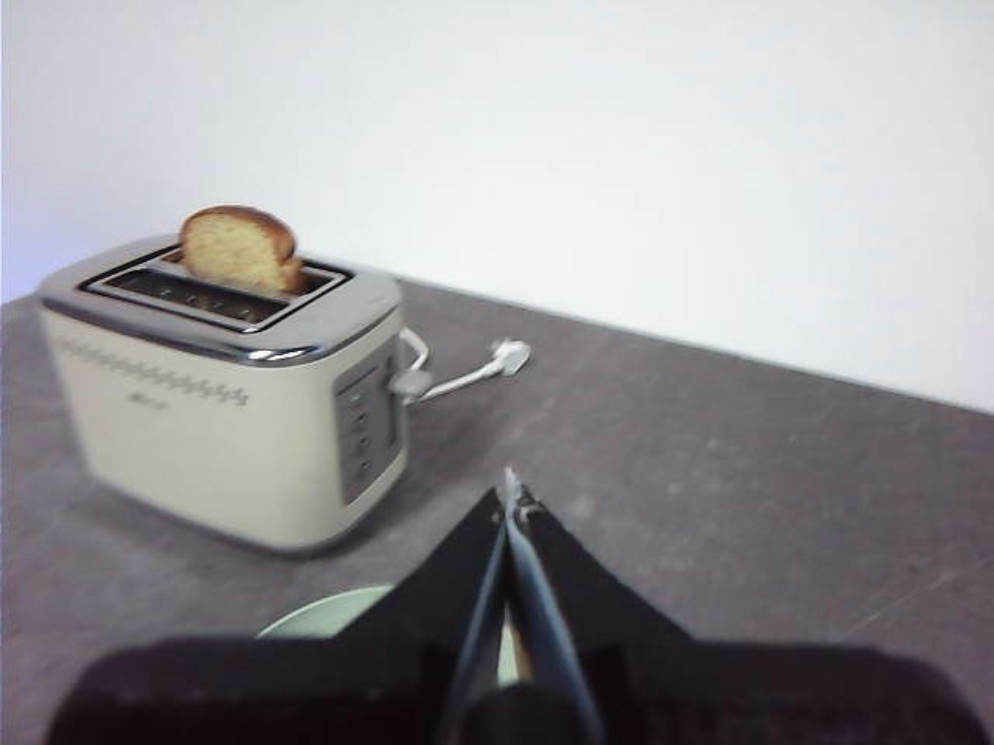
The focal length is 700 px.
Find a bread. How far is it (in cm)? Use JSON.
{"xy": [233, 244], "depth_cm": 52.3}
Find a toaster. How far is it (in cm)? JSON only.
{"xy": [239, 410], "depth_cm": 45.0}
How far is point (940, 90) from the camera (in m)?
0.629
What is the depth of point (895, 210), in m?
0.690
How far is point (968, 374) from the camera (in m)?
0.728
